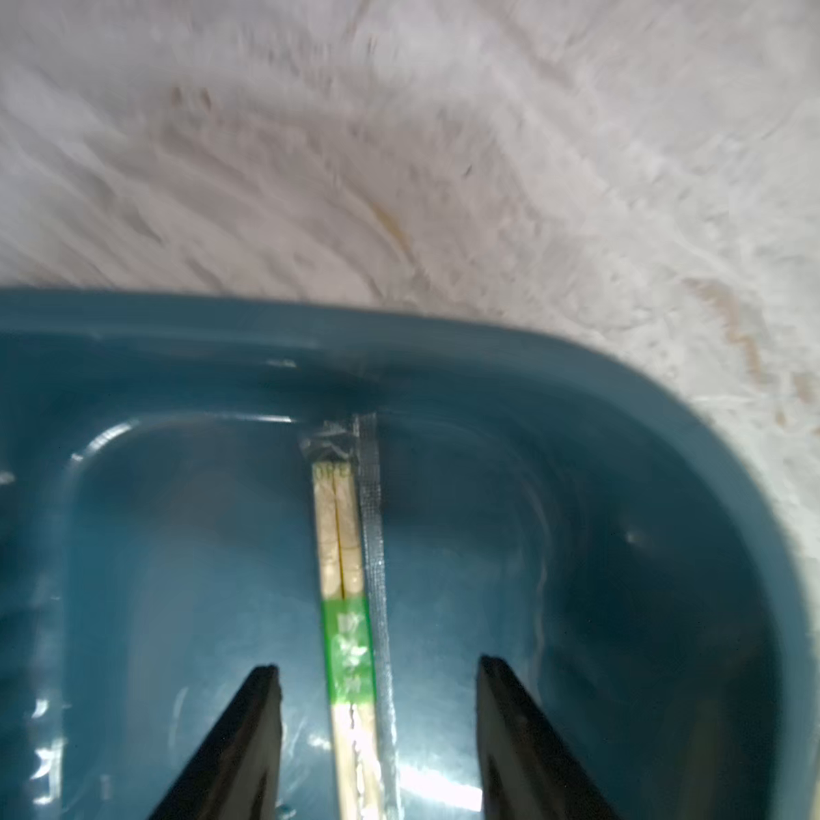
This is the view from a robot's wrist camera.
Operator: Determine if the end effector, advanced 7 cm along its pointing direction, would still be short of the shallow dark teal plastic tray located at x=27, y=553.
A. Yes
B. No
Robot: B.
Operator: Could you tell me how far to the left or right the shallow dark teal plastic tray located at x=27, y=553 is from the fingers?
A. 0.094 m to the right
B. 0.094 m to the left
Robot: B.
